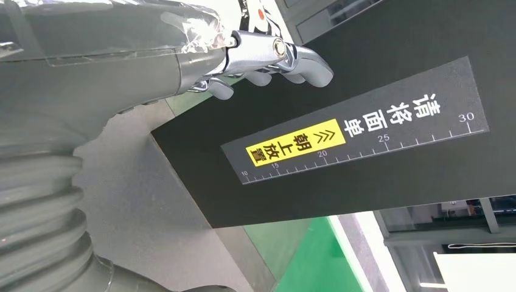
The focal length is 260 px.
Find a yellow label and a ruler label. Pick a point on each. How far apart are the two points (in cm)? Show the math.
Yellow label: pixel (321, 136), depth: about 18.6 cm
Ruler label: pixel (423, 111), depth: about 14.8 cm
Gap in the image plane: about 5.1 cm
Depth gap = 18.6 - 14.8 = 3.8 cm
Total distance = sqrt(gap in the image plane^2 + depth gap^2) = sqrt(5.1^2 + 3.8^2) = 6.4 cm
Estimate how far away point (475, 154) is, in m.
0.14
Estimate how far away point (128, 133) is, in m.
0.26
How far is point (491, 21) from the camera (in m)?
0.12
